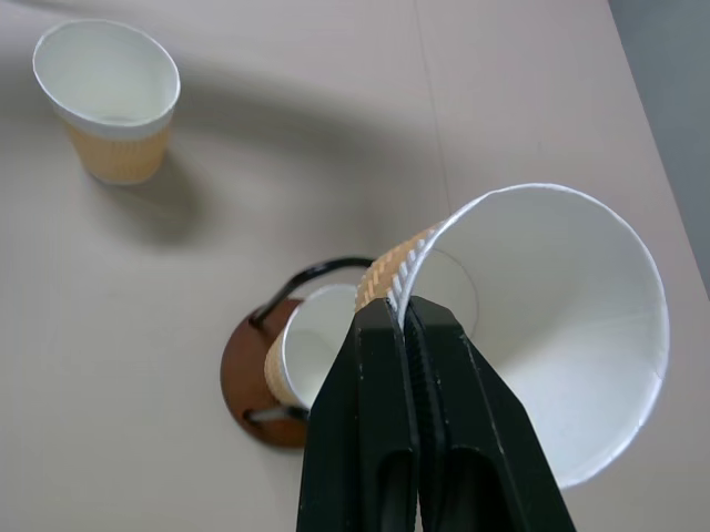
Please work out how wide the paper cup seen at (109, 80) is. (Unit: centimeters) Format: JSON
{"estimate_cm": 7.3}
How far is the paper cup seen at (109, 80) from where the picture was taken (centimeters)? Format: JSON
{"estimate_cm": 27.7}
